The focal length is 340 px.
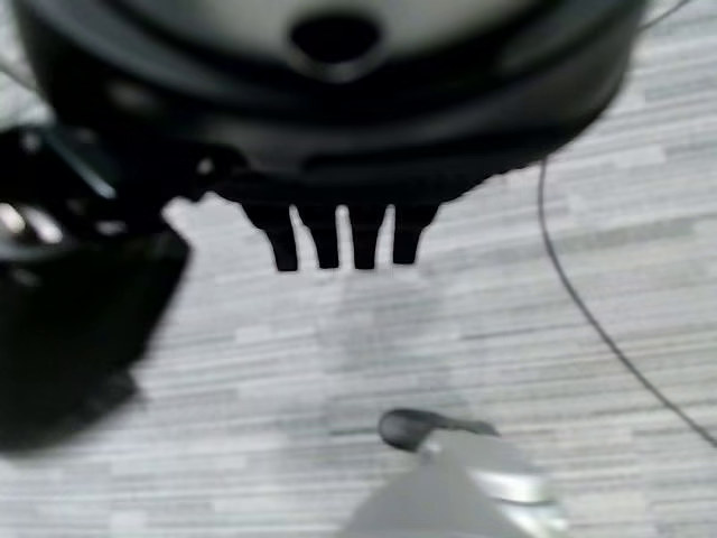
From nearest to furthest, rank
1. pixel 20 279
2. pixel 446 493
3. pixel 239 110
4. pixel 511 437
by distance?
pixel 239 110
pixel 20 279
pixel 446 493
pixel 511 437

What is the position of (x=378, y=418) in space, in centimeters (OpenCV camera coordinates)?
(3.6, 24.0, 58.7)

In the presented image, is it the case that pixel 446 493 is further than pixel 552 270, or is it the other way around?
pixel 552 270

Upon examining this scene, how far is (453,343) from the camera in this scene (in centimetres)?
58.3

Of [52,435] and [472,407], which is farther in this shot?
[472,407]

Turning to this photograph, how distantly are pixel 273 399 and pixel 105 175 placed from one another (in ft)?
2.067

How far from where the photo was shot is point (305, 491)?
59.4cm

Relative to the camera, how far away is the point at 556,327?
0.556 meters

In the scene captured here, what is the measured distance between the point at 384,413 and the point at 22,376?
55.9 cm

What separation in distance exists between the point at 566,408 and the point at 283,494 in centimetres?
49.8

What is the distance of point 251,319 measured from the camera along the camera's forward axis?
0.668 meters

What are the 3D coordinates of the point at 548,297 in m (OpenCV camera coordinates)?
(0.319, 0.029, 0.566)

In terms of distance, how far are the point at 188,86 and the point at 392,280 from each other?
58.2 cm

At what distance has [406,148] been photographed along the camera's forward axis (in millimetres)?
61

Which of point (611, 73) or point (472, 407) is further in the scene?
point (472, 407)

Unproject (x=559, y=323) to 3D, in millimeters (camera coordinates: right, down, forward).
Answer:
(332, 71, 556)

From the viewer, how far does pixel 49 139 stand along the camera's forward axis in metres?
0.061

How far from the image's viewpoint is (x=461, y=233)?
614 mm

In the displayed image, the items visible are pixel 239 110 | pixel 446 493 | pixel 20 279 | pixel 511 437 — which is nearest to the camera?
pixel 239 110

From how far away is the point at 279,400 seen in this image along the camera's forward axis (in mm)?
630

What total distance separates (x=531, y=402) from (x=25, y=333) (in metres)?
0.616

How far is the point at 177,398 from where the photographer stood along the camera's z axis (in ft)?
2.235

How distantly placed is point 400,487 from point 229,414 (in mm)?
559
